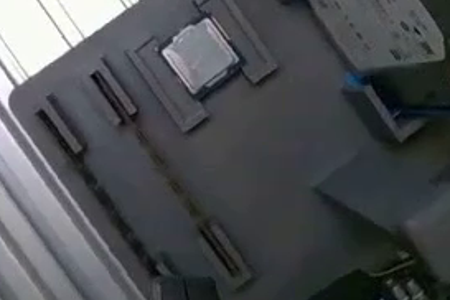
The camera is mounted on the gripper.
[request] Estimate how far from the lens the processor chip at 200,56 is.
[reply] Roughly 35.8 cm
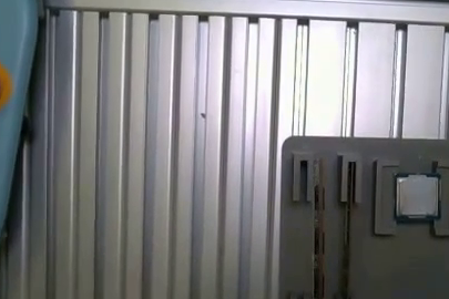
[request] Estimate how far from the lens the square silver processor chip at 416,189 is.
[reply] Roughly 33.4 cm
